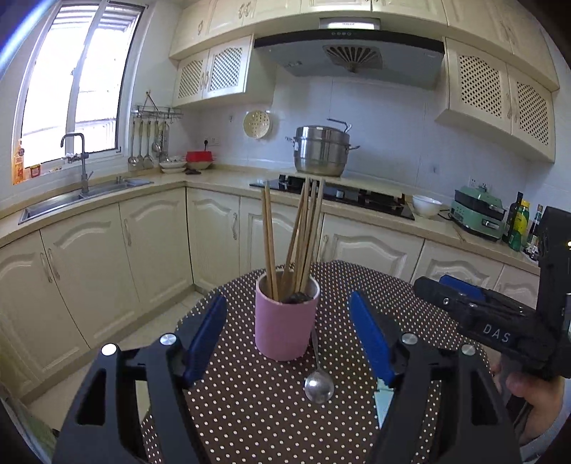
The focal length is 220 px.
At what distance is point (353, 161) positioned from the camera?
1.230 metres

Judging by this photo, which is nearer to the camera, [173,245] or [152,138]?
[173,245]

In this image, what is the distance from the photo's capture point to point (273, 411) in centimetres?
19.9

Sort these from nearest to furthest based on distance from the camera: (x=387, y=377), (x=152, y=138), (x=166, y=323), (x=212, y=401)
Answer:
(x=387, y=377) → (x=212, y=401) → (x=166, y=323) → (x=152, y=138)

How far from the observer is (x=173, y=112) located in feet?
4.443

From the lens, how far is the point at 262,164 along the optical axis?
4.961 feet

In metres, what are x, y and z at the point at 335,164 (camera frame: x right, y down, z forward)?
(0.234, -0.356, 0.995)

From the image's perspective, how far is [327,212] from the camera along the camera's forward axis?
0.825m

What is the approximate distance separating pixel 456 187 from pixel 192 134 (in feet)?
6.584

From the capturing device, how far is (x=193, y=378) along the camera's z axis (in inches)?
2.47

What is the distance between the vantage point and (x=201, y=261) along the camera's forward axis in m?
1.265

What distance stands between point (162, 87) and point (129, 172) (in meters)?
0.705

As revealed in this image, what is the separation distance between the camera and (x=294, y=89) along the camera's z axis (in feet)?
4.017

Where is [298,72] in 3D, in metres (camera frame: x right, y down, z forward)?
(0.072, -1.068, 1.118)

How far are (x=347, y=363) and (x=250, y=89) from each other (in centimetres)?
138.4

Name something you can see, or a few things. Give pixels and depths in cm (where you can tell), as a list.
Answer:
- green appliance (478, 214)
- round polka-dot table (249, 410): 19.6 cm
- metal spoon (318, 385): 23.3 cm
- pink cup (286, 324): 24.5 cm
- white bowl (426, 205): 78.8 cm
- black hob (339, 194): 88.5 cm

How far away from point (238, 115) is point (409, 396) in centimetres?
177.2

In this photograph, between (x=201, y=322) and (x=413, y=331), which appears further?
(x=413, y=331)
